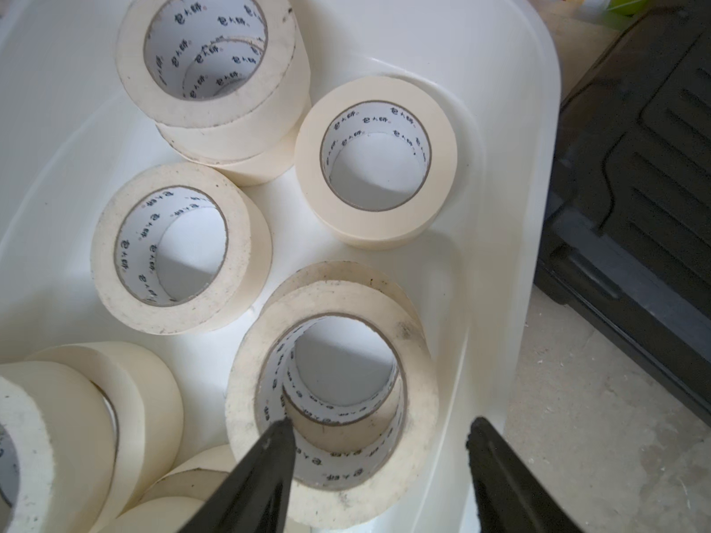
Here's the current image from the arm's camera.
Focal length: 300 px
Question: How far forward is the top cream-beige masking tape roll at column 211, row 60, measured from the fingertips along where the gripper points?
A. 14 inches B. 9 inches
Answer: B. 9 inches

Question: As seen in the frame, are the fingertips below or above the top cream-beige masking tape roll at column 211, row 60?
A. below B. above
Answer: A. below

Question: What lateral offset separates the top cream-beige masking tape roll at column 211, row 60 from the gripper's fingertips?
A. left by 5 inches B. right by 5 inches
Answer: A. left by 5 inches

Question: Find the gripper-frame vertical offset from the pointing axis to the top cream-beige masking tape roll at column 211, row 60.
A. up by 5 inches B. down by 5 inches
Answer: A. up by 5 inches

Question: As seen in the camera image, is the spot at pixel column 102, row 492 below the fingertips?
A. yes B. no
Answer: A. yes

